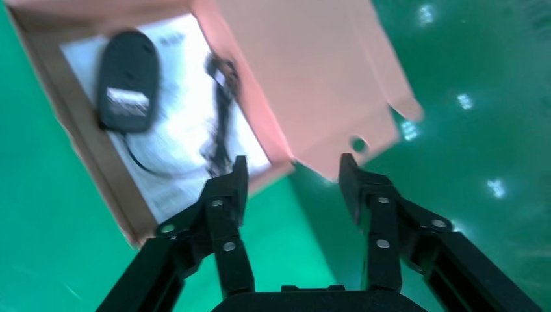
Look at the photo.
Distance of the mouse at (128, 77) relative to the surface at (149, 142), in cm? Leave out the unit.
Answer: 7.2
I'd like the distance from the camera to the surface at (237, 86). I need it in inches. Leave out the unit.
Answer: 13.8
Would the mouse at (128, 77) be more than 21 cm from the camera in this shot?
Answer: yes
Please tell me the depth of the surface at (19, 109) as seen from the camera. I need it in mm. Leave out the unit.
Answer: 265
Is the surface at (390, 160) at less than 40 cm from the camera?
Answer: no
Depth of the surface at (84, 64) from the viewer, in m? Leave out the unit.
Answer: 0.294
